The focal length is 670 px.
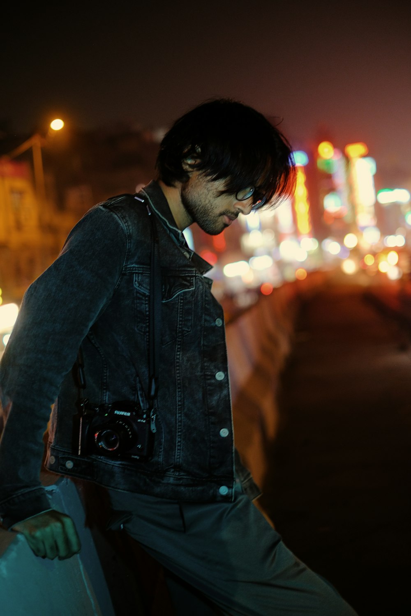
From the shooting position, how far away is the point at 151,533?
6.98 feet

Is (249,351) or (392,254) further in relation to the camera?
(392,254)

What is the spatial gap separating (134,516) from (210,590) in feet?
1.09

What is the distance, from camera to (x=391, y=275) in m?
46.3

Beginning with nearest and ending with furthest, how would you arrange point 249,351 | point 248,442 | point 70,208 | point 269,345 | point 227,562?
point 227,562, point 248,442, point 249,351, point 269,345, point 70,208

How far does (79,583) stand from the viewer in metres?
2.21

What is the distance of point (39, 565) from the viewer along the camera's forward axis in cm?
193

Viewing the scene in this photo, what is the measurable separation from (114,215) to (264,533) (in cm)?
109

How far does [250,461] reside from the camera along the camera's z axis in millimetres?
5754

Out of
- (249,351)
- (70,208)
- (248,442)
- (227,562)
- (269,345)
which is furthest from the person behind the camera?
(70,208)

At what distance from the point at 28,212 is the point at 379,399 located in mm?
40262

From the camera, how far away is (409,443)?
6773 mm

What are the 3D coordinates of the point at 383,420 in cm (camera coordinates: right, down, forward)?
(211, 134, 791)

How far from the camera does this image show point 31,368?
1754 mm

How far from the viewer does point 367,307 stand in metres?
28.5

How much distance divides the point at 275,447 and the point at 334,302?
28.5 m

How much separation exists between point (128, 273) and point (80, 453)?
1.89 ft

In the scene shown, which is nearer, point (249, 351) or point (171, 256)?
point (171, 256)

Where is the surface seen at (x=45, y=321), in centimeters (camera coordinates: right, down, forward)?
(-43, 4, 179)

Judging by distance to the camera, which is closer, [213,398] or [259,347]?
[213,398]

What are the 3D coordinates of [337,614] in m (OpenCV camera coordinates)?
(0.40, 0.94, 2.04)

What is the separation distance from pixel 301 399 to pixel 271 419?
201 centimetres

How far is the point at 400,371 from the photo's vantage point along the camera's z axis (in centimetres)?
1116
